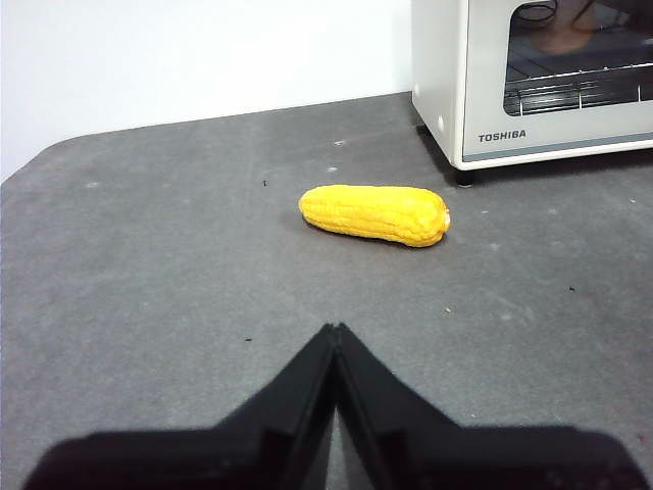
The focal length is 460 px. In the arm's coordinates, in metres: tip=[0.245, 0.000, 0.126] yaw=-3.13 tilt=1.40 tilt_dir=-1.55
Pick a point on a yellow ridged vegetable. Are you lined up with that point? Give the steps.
Yellow ridged vegetable: pixel (375, 212)
Spot straight below the gripper: below the image
Gap right in the image ≈ 0.025 m
Gap up in the image ≈ 0.239 m
Image right, in the arm's axes = (cos(yaw), sin(yaw)) = (cos(-3.13), sin(-3.13)) = (-1.000, -0.012)
Image up, in the arm's axes = (-sin(yaw), cos(yaw)) = (0.012, -1.000)
Move = gap right × image right + gap up × image up = 0.025 × (-1.000, -0.012) + 0.239 × (0.012, -1.000) = (-0.022, -0.239) m
Target = tip + move = (0.245, 0.000) + (-0.022, -0.239) = (0.223, -0.239) m
Length of the move = √((-0.022)² + (-0.239)²) = 0.240 m
Lined up (within 0.02 m)? 0.240 ≥ 0.02, so no
